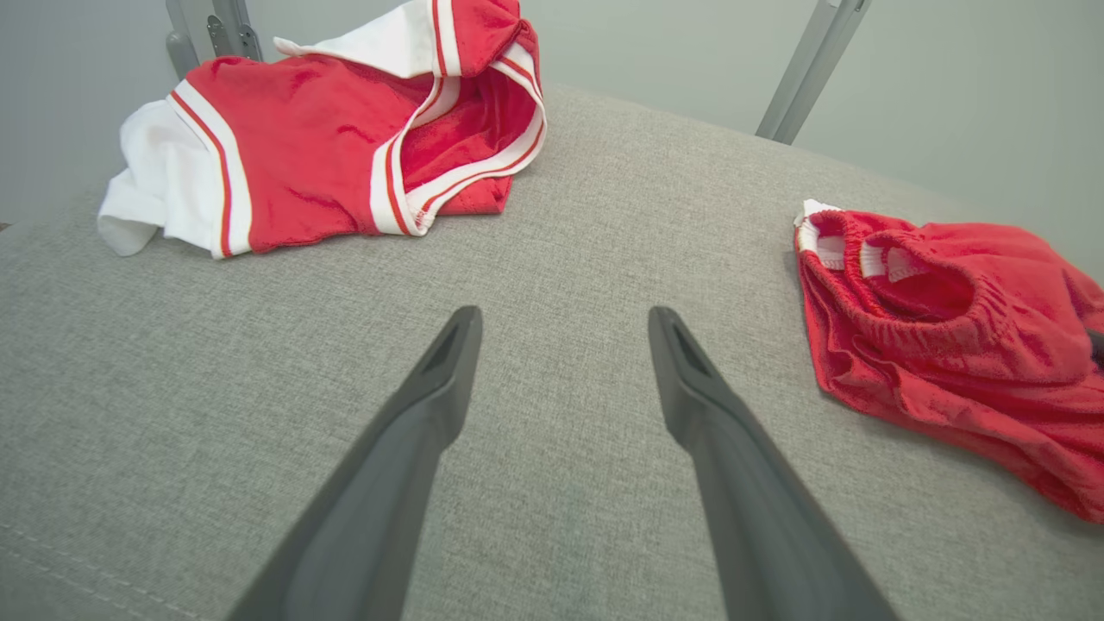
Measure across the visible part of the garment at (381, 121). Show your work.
True span ≈ 22.5 cm
Edges: (124, 150), (542, 103)
Apparent span = √((542 − 124)² + (150 − 103)²) = 421 px
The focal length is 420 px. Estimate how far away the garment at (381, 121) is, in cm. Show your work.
Depth = focal length × true span ÷ apparent span = 420 × 22.5 ÷ 421 = 22.4 cm
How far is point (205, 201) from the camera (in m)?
0.204
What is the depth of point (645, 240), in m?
0.242
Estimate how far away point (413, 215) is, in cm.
21.8
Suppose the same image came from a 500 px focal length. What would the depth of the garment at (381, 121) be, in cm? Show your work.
Depth = focal length × true span ÷ apparent span = 500 × 22.5 ÷ 421 = 26.7 cm
